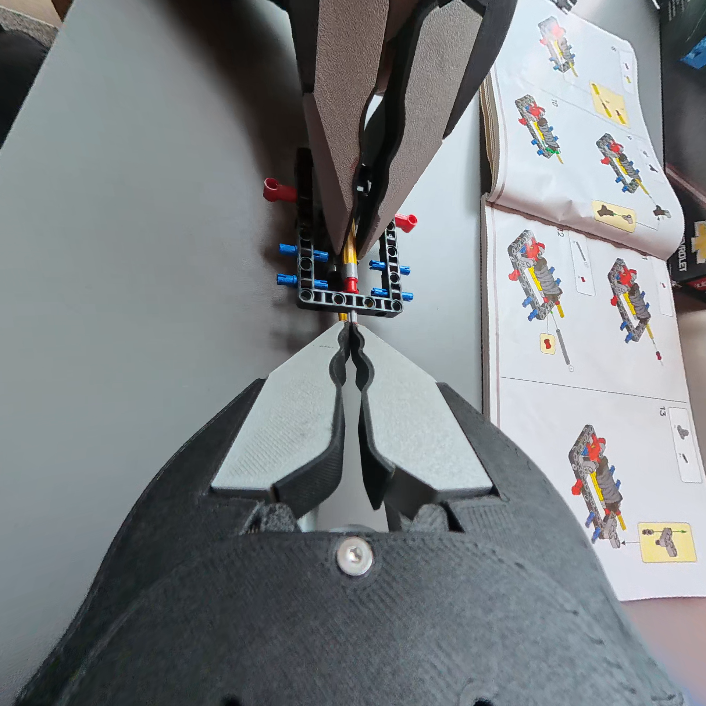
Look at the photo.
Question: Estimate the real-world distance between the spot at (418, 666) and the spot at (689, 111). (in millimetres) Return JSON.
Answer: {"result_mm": 501}

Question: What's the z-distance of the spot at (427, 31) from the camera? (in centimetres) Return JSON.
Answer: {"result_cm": 11.2}

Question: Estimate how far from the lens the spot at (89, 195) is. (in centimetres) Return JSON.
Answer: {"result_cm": 15.1}

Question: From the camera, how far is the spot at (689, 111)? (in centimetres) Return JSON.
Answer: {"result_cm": 29.4}

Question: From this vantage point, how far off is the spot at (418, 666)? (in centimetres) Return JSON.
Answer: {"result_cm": 3.9}

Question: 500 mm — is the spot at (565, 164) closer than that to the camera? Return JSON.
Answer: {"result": true}

